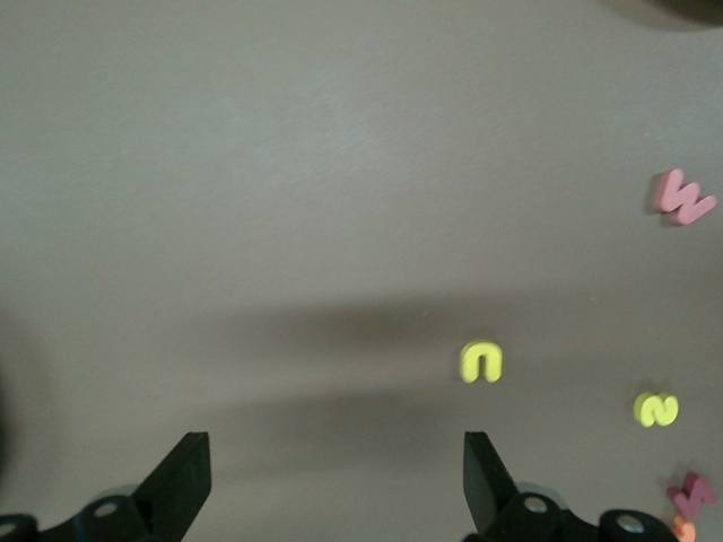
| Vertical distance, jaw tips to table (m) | 0.104 |
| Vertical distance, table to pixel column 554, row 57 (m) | 0.000 |
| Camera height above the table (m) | 0.261 |
